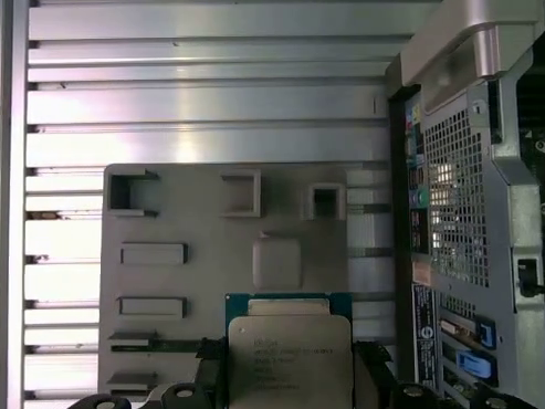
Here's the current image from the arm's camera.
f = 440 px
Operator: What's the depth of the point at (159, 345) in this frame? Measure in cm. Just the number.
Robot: 37
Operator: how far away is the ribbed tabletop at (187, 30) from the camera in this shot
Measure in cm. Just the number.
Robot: 40
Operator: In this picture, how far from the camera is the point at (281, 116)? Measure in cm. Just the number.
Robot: 40
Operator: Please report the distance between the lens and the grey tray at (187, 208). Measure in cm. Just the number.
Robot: 39
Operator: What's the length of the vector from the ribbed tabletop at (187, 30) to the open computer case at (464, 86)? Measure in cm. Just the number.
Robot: 25
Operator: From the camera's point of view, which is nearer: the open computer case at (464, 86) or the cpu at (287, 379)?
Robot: cpu
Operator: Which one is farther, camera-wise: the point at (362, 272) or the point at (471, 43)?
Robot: point at (362, 272)
